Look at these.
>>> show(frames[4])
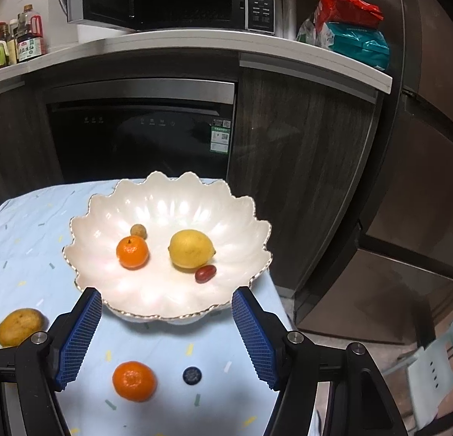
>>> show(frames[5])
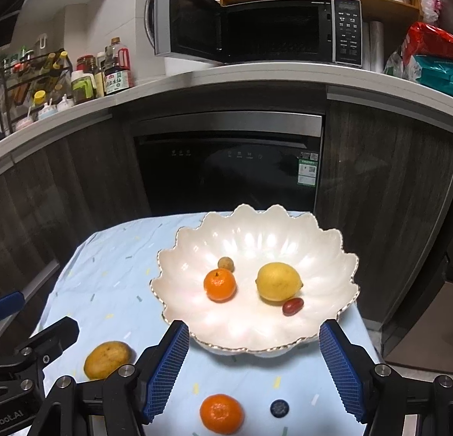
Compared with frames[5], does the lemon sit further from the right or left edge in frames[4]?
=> right
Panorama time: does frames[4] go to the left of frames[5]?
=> no
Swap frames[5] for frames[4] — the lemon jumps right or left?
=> left
